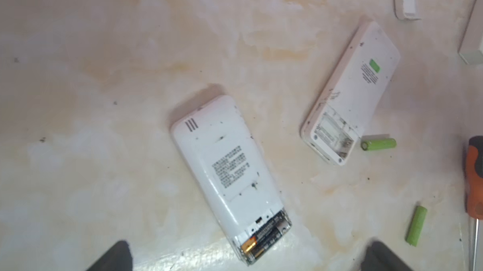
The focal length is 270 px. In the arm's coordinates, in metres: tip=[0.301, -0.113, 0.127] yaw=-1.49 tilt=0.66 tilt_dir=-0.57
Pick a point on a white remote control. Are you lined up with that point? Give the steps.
White remote control: at (230, 179)
Where the gripper would land if it went straight down: (176, 182)
Gap right in the picture ≈ 0.037 m
Gap up in the picture ≈ 0.002 m
Picture right, in the arm's axes = (cos(yaw), sin(yaw)) = (cos(-1.49), sin(-1.49)) = (0.081, -0.997)
Picture up, in the arm's axes = (-sin(yaw), cos(yaw)) = (0.997, 0.081)
Move = gap right × picture right + gap up × picture up = 0.037 × (0.081, -0.997) + 0.002 × (0.997, 0.081) = (0.005, -0.037) m
Goal = tip + move = (0.301, -0.113) + (0.005, -0.037) = (0.306, -0.150) m
Distance to move = √(0.005² + (-0.037)²) = 0.037 m
Lined up (within 0.02 m)? 0.037 ≥ 0.02, so no
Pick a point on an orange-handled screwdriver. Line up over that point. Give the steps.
Orange-handled screwdriver: at (478, 179)
Where the gripper would land if it went straight down: (176, 182)
Gap right in the picture ≈ 0.380 m
Gap up in the picture ≈ -0.030 m
Picture right, in the arm's axes = (cos(yaw), sin(yaw)) = (cos(-1.49), sin(-1.49)) = (0.081, -0.997)
Picture up, in the arm's axes = (-sin(yaw), cos(yaw)) = (0.997, 0.081)
Move = gap right × picture right + gap up × picture up = 0.380 × (0.081, -0.997) + (-0.030) × (0.997, 0.081) = (0.001, -0.381) m
Goal = tip + move = (0.301, -0.113) + (0.001, -0.381) = (0.302, -0.494) m
Distance to move = √(0.001² + (-0.381)²) = 0.381 m
Already lined up (within 0.02 m)? 0.381 ≥ 0.02, so no
